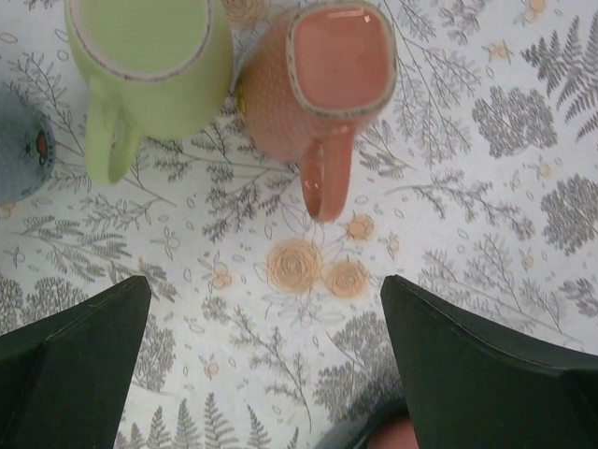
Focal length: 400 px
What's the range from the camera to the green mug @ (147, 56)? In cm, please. Roughly 15.7 cm from the viewpoint.
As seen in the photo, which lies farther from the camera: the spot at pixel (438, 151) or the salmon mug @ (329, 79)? That would be the spot at pixel (438, 151).
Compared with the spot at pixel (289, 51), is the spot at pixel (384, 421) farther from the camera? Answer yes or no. Yes.
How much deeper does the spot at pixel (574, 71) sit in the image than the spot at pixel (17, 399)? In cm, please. It's 25.1 cm deeper.
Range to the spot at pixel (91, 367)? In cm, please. Approximately 9.6 cm.
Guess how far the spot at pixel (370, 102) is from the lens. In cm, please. The depth is 17.9 cm.
